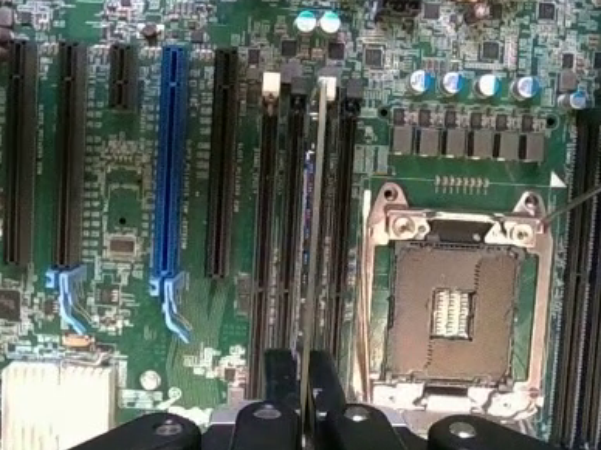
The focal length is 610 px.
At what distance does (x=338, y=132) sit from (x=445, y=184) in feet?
0.158

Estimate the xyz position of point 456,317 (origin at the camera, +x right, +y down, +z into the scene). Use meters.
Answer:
(0.062, 0.037, 0.254)

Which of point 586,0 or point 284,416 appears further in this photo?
point 586,0

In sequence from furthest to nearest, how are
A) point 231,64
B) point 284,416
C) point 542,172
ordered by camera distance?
point 542,172 > point 231,64 > point 284,416

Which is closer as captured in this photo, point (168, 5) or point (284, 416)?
point (284, 416)

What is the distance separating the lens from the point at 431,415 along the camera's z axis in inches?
9.97

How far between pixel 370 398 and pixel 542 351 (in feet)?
0.239

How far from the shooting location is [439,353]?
25.5 centimetres

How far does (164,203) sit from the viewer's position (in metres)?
0.234

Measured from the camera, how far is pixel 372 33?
0.242 metres

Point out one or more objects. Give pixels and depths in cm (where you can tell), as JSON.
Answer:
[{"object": "green motherboard", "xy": [129, 204], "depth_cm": 24.4}, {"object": "ram", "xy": [316, 218]}, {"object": "socket", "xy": [453, 311], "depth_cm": 25.4}]

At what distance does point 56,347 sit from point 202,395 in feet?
0.209

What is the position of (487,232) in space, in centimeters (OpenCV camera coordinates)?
(7.4, 0.3, 25.1)

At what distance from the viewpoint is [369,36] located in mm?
242

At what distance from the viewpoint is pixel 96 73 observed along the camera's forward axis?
23.7 cm

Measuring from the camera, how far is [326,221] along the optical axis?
0.808ft

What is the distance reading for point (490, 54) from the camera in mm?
244

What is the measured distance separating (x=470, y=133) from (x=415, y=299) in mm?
69
